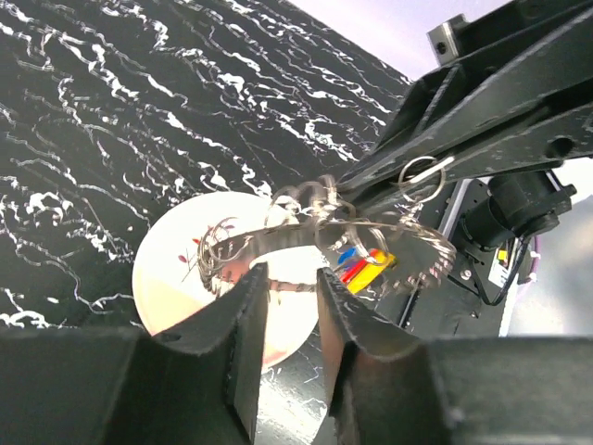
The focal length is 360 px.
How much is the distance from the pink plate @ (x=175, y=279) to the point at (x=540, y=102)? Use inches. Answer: 13.8 in.
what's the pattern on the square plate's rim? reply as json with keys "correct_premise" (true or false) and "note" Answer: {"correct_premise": false, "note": "the plate is round, not square"}
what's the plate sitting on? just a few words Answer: a black and white marbled surface
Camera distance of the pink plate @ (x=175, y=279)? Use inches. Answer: 15.1 in.
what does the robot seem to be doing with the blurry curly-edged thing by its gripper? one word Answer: moving
